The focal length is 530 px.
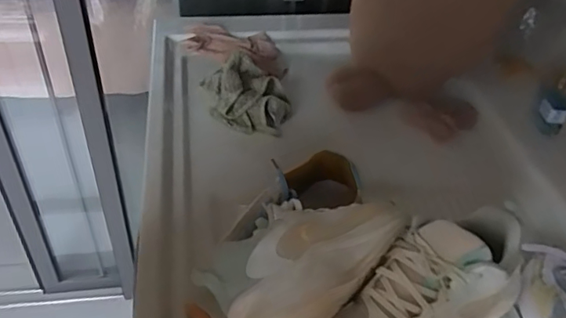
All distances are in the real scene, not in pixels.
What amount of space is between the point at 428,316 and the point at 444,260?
5.1cm

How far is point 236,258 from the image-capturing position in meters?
0.42

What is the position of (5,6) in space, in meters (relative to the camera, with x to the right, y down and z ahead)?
(-1.014, -0.556, 1.929)

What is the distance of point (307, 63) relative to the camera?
93.6 cm

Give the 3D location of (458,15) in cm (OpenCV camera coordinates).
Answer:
(24.5, -20.0, 73.7)

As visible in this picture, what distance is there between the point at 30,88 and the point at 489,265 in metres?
2.00

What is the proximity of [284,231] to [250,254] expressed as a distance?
0.04 meters

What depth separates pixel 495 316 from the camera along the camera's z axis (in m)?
0.53

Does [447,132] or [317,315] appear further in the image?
[447,132]

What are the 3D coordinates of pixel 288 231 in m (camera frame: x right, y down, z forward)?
(0.004, 0.062, 0.451)

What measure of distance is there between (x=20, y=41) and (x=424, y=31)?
1.90 meters

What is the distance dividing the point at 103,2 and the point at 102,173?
0.68m

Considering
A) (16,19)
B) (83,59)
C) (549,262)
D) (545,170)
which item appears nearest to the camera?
(549,262)

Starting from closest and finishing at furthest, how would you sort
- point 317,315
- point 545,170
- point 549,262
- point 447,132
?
1. point 317,315
2. point 549,262
3. point 545,170
4. point 447,132

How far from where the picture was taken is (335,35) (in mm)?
937

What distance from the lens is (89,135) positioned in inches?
59.50

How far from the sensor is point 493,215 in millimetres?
521

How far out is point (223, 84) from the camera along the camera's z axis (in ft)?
2.44

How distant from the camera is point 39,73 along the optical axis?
2019mm

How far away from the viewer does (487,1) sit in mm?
727

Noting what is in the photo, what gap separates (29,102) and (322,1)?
153.1 cm

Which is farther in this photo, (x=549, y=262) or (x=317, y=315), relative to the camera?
(x=549, y=262)

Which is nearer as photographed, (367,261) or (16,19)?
(367,261)
